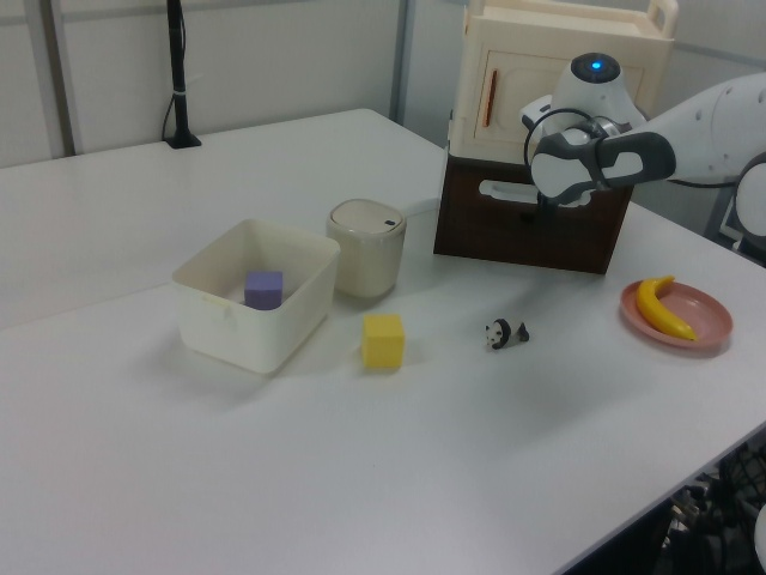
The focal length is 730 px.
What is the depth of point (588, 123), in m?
1.028
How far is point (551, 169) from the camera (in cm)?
100.6
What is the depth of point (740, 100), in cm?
76.5
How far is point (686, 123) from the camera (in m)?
0.828
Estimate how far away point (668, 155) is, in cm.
84.4
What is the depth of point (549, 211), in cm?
123.7
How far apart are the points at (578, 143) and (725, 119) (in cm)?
23.2
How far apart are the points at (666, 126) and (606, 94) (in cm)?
18.7
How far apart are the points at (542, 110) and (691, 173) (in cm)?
36.8
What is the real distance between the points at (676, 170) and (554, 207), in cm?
37.7
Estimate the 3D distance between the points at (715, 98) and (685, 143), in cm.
5.6
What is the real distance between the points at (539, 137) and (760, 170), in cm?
51.5
